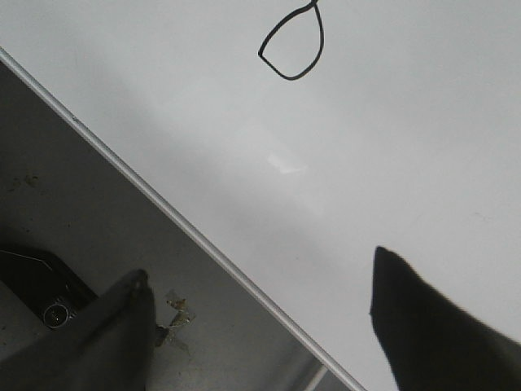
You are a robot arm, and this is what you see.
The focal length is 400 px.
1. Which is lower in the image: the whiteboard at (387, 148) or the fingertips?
The fingertips.
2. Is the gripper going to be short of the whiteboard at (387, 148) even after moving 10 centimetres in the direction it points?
Yes.
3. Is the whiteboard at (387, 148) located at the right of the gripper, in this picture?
Yes.
